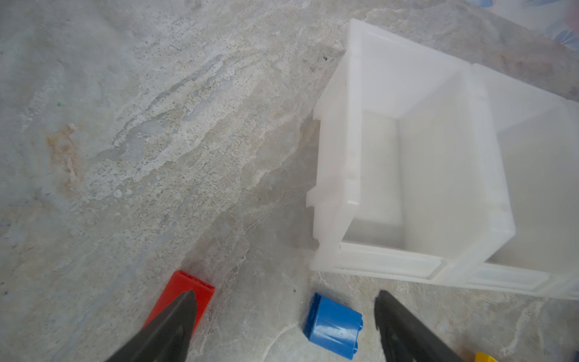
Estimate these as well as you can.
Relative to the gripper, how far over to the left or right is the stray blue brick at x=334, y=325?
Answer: Right 3.8 centimeters.
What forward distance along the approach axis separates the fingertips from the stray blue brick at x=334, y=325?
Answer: Roughly 3.2 centimeters.
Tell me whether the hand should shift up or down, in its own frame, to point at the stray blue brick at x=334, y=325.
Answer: Down.
